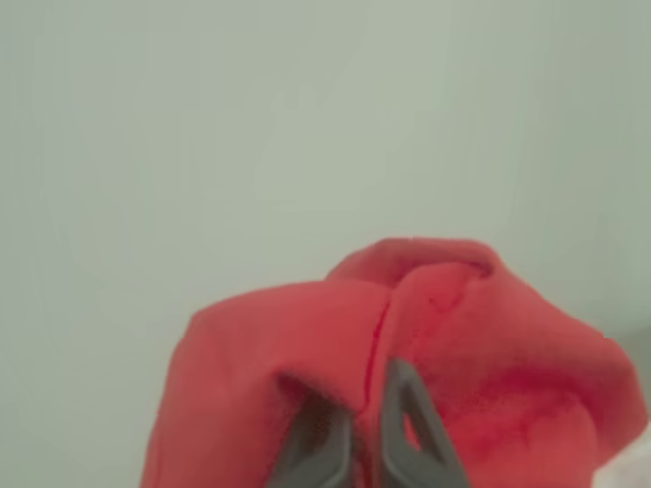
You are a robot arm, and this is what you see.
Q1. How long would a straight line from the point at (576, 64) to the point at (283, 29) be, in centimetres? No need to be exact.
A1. 51 cm.

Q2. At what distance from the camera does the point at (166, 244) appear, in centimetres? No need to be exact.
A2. 59 cm.

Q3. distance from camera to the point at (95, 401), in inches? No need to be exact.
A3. 22 in.

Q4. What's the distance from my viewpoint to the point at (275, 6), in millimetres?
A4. 607 mm.

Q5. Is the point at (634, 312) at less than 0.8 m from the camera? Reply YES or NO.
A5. NO.

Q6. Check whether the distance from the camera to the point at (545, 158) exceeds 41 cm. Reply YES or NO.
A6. YES.

